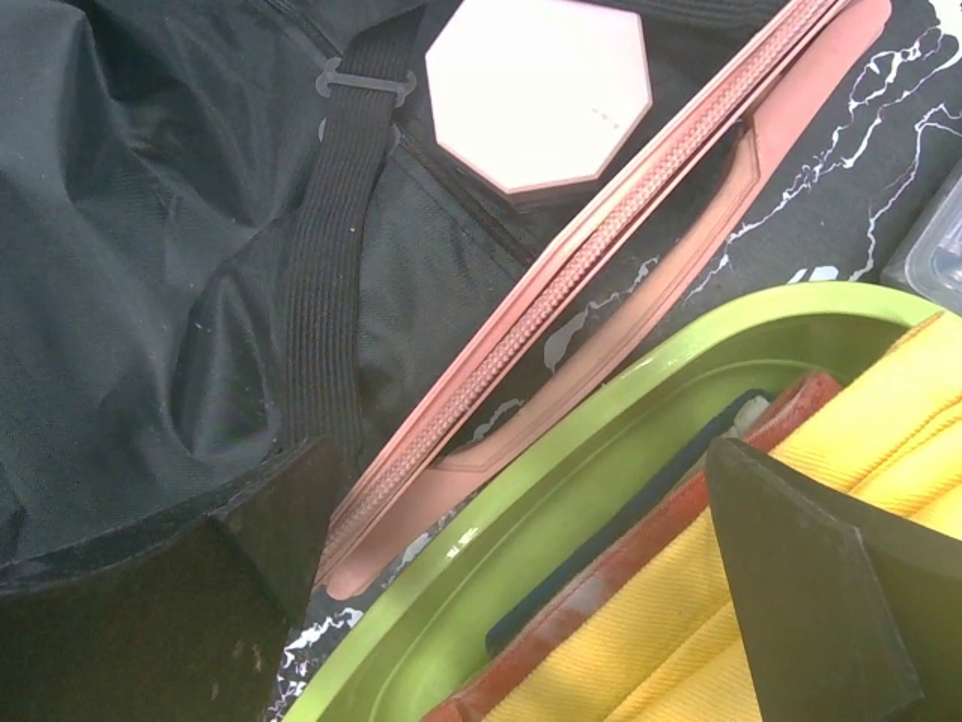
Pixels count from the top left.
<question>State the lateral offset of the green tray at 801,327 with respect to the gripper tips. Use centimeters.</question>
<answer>8.0 cm to the right</answer>
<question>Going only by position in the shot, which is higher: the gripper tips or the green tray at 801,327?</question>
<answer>the green tray at 801,327</answer>
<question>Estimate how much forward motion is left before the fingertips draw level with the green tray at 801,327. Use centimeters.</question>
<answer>approx. 4.5 cm</answer>
